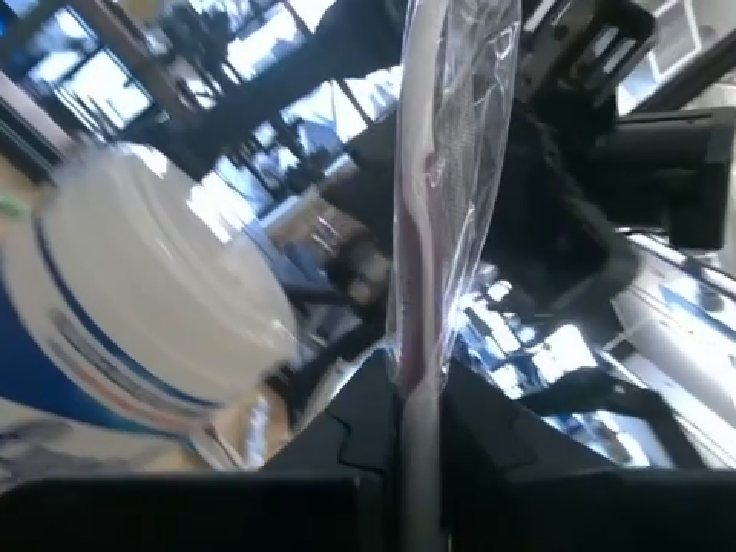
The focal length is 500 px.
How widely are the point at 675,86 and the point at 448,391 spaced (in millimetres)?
779

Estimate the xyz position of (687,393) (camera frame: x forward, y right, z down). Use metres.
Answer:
(3.951, 2.562, 0.941)

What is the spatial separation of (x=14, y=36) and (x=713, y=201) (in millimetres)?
1867

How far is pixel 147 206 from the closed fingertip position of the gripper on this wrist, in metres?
0.109

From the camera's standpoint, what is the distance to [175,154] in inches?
21.94

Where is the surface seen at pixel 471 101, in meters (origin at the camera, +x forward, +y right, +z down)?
(0.087, 0.018, -0.031)

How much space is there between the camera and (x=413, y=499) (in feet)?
0.236

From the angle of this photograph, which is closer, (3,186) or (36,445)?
(36,445)

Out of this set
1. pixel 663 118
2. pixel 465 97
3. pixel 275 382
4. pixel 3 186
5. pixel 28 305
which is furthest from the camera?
pixel 275 382

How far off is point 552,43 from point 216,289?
164 mm

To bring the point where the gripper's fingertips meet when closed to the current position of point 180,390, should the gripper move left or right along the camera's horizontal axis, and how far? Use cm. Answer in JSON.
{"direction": "left", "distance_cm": 7.3}

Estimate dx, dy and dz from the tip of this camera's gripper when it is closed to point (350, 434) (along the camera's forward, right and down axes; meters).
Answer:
(-0.043, -0.012, 0.001)

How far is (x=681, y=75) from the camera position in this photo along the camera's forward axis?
68.2cm

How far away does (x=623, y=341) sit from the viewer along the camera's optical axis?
168.64 inches

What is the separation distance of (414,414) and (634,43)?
0.607 feet

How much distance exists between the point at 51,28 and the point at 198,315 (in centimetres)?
183.0

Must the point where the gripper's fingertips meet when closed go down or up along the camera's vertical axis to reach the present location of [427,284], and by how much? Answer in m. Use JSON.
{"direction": "up", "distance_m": 0.019}

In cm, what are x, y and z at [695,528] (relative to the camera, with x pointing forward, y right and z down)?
(3.6, 2.4, 1.9)

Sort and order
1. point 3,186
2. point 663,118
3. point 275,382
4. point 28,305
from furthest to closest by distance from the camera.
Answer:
point 275,382, point 3,186, point 663,118, point 28,305

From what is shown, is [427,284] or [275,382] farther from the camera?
[275,382]

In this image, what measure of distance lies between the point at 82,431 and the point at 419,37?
164 mm

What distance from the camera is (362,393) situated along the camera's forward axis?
0.080m

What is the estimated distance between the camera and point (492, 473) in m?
0.060

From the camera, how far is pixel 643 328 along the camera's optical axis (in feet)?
13.885

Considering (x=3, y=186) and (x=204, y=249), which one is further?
(x=3, y=186)

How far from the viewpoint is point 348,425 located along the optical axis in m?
0.069

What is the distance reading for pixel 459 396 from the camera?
3.15 inches
